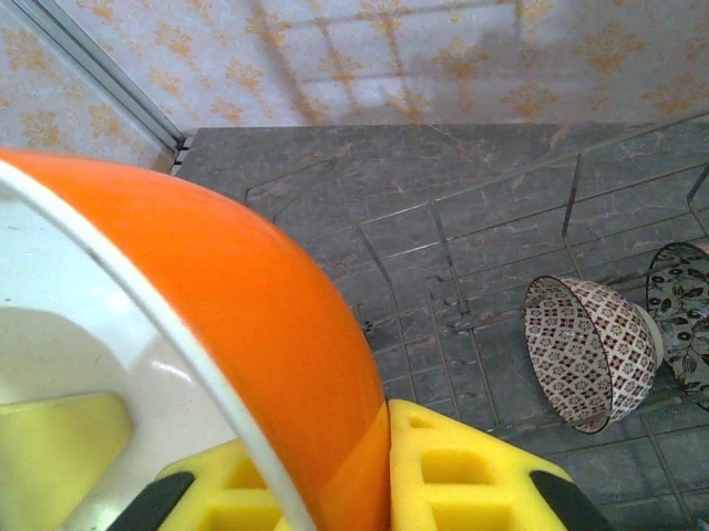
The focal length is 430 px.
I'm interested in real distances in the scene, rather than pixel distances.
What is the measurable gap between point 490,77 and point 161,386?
1.553ft

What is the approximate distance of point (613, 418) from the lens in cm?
27.7

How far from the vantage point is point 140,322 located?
0.120m

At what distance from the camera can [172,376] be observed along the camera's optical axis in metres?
0.122

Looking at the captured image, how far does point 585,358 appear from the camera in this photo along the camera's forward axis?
1.182 feet

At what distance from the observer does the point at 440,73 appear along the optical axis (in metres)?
0.491

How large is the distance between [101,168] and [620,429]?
0.426 m

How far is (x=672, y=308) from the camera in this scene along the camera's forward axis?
34.2 centimetres

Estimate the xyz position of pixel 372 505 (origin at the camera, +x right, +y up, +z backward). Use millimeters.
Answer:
(2, -36, -64)

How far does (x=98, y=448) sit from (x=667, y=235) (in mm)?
486

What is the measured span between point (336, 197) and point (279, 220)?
0.082 meters

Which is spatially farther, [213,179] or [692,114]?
[213,179]

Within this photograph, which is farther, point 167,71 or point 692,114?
point 167,71

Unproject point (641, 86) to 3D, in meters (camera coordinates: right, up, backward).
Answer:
(0.291, 0.180, -0.440)

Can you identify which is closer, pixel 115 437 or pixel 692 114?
pixel 115 437

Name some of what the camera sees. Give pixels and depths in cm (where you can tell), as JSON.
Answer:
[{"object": "bright orange round ceramic bowl", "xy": [267, 333], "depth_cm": 6.0}, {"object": "brown patterned bowl", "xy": [587, 354], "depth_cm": 36.0}, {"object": "large grey wire dish rack", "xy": [465, 267]}, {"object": "dark floral bowl", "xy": [681, 321], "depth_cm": 34.0}]

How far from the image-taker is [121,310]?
4.62 inches

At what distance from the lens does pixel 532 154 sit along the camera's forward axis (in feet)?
1.646
